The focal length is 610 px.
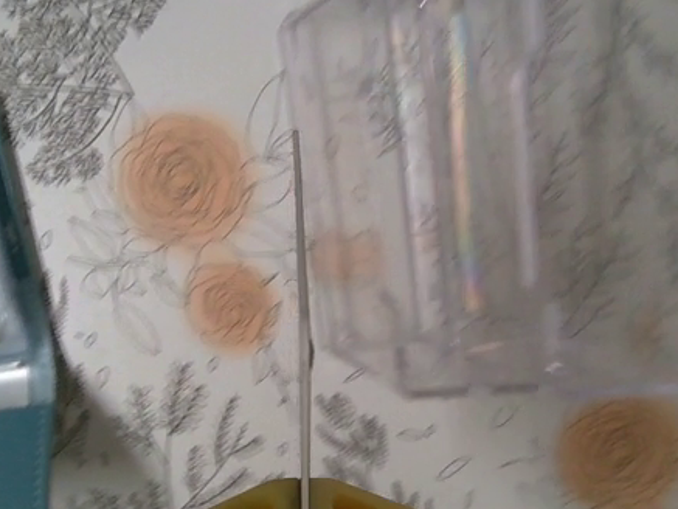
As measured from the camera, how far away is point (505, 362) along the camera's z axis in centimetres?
20.3

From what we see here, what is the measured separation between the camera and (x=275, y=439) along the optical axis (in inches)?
7.89

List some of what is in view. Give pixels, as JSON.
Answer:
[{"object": "credit card", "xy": [304, 311]}, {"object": "clear box", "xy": [523, 171]}]

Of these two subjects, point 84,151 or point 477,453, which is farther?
point 477,453

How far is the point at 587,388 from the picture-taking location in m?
0.207

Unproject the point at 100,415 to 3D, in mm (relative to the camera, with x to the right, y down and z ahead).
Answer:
(-80, 53, 194)

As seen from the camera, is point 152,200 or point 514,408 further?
point 514,408

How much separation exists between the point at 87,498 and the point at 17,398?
0.149 feet

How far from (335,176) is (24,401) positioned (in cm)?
12.0

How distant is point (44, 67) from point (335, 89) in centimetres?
8.7

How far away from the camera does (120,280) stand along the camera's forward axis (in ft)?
0.615

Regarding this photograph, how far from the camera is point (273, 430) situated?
0.200 meters

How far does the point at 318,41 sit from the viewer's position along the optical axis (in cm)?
18.2

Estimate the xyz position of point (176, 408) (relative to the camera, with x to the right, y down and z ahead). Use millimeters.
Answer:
(-54, 51, 196)

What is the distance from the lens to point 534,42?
187mm

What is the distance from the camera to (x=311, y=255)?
191mm

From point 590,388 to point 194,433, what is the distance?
0.133 m
